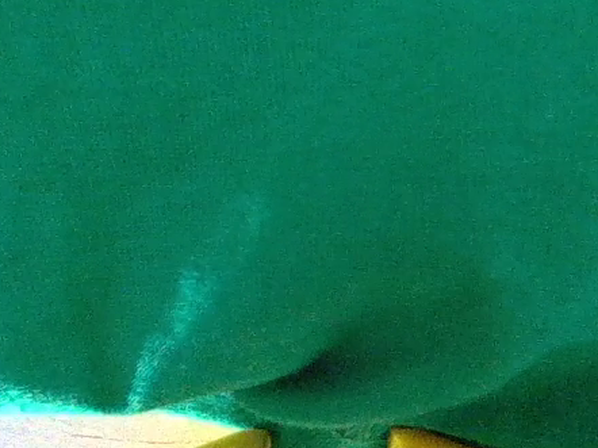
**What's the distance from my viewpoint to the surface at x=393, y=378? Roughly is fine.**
Around 7cm.

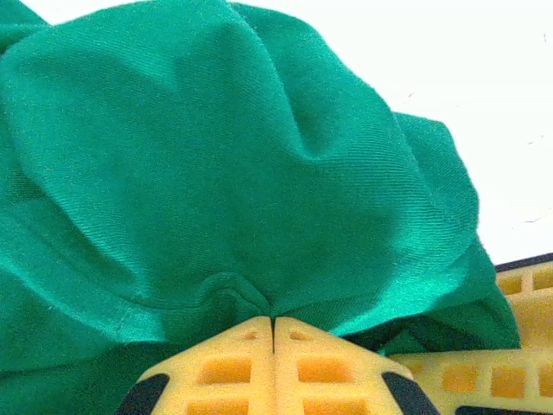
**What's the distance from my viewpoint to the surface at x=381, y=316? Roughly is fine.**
Around 9cm.

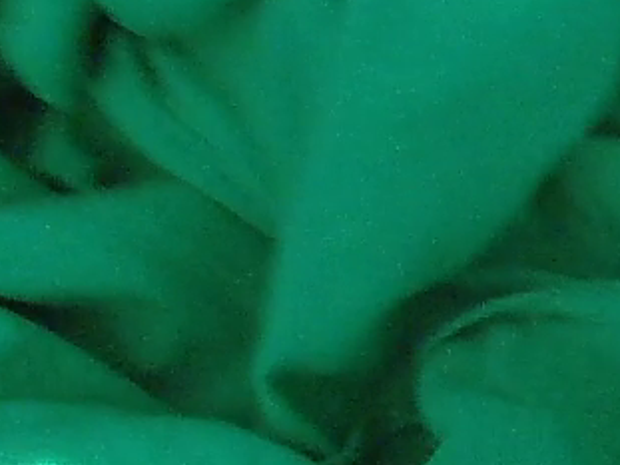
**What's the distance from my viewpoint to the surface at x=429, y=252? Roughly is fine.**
Around 11cm.

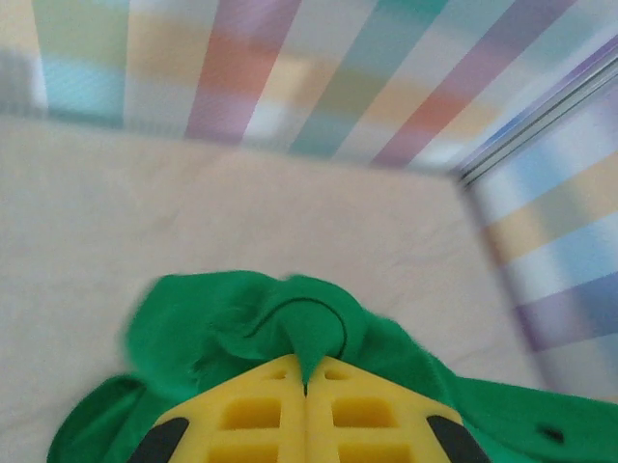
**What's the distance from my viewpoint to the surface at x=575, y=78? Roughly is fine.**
Around 62cm.

